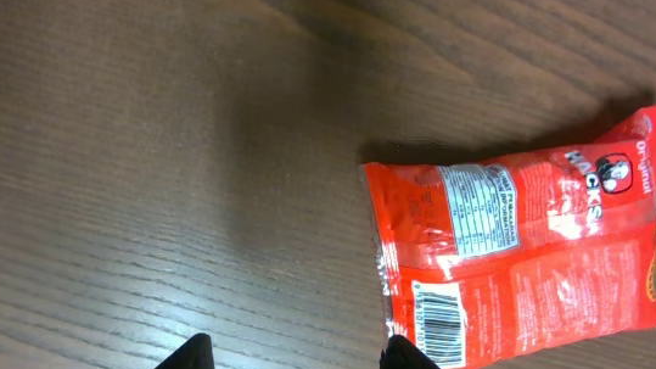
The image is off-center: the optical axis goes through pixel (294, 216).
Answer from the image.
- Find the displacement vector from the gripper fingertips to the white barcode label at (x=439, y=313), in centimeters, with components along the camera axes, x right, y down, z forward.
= [6.6, 1.0, 8.1]
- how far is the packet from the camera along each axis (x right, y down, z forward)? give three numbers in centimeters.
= [10.3, 0.9, 17.6]
